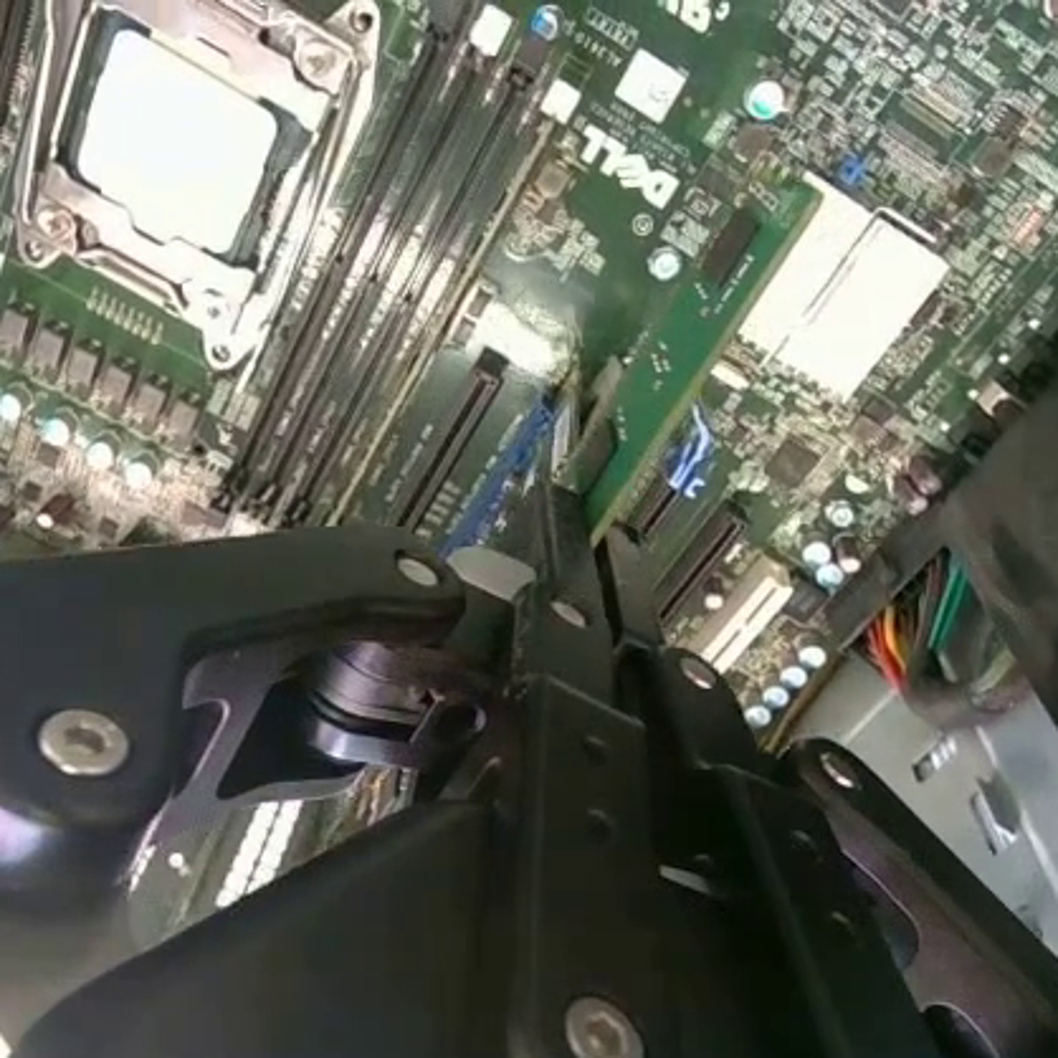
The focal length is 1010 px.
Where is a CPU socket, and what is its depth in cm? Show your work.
Position in the image: (193, 125)
Edge pixels: (29, 133), (330, 191)
Span in pixels = √((330 − 29)² + (191 − 133)²) = 307 px
Actual span ≈ 7.8 cm
Distance = focal length × actual span ÷ span in pixels = 1010 × 7.8 ÷ 307 = 25.7 cm
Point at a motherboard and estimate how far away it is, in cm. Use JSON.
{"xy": [160, 272], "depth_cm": 26.6}
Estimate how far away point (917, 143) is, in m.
0.238
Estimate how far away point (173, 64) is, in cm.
23.8
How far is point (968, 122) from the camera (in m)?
0.234
